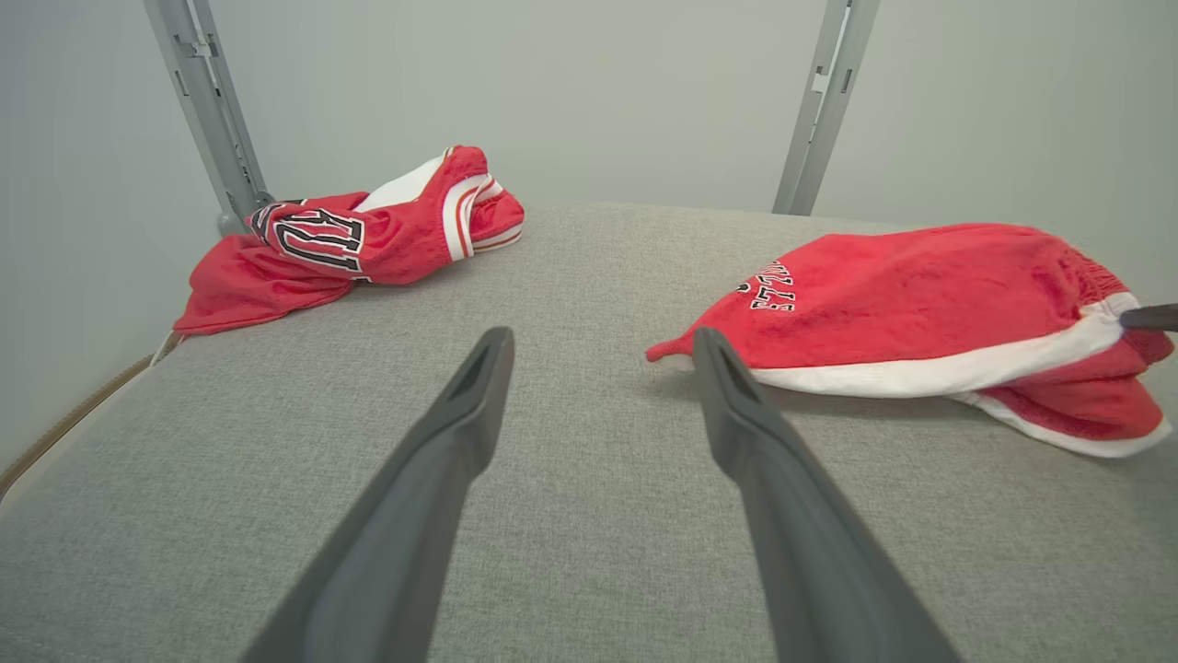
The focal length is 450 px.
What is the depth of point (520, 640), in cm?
17.8
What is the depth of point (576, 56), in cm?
70.6
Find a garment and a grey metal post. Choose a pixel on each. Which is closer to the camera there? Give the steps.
Garment: pixel (390, 233), depth ≈ 32.5 cm
Grey metal post: pixel (210, 132), depth ≈ 70.6 cm
Depths: 32.5 < 70.6
Answer: garment
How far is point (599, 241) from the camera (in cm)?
41.6
